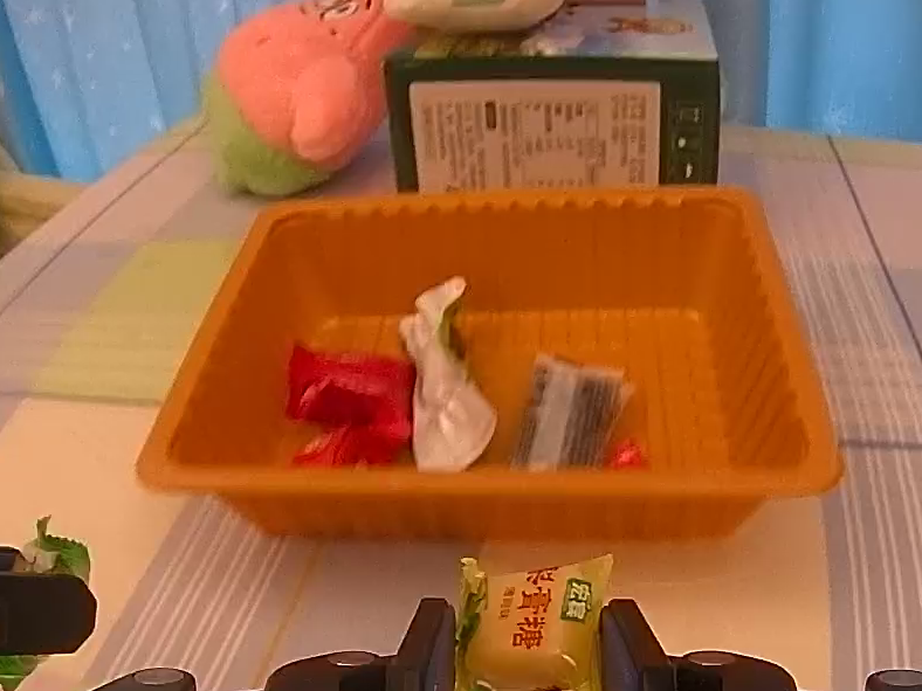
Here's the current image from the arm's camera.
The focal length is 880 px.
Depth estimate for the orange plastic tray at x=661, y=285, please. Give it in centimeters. about 47.5 cm
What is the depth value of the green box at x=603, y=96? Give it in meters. about 0.496 m
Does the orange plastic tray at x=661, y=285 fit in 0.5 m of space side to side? yes
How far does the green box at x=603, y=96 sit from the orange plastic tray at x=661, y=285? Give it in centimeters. about 12.3 cm
